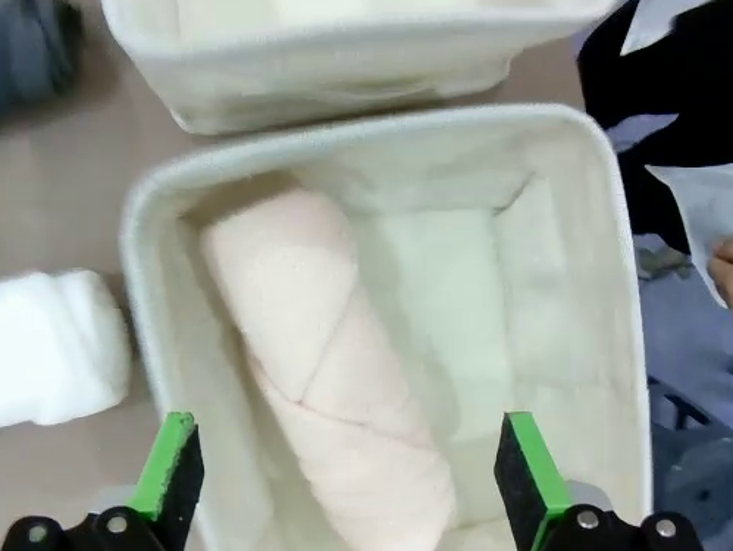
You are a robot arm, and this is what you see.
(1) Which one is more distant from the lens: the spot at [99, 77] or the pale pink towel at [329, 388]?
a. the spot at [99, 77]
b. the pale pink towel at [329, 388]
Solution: a.
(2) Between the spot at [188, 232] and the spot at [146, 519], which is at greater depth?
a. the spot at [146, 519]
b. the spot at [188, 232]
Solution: b.
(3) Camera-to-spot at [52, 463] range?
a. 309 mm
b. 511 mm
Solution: a.
